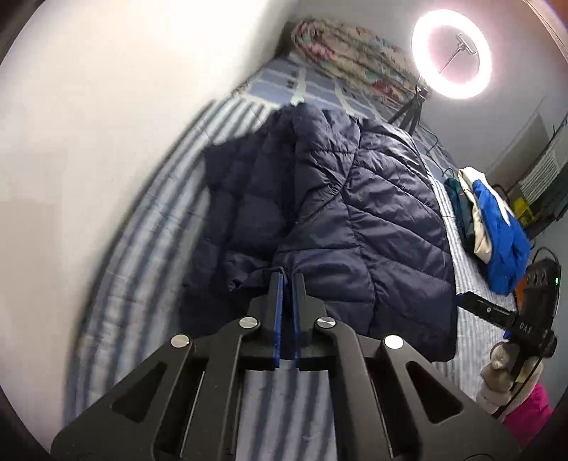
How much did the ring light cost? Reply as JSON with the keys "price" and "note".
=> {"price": null, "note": "The price can't be told from the photo."}
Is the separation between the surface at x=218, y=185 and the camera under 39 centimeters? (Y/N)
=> Y.
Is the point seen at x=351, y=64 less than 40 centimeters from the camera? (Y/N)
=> N.
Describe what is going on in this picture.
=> A dark navy garment or cloth is spread out on a striped cover, with a black gripper reaching over it from the bottom edge. Another black gripper is at the right, and a lit ring light stands at the back. Folded fabrics are piled to the right, and a patterned bundle lies at the far end.
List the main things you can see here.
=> There is a dark navy cloth item, a striped cover, a lit ring light on a stand, some folded fabrics, a patterned bundle and black grippers.
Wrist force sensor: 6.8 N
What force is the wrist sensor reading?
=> 6.8 N
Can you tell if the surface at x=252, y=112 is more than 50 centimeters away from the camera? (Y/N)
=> N.
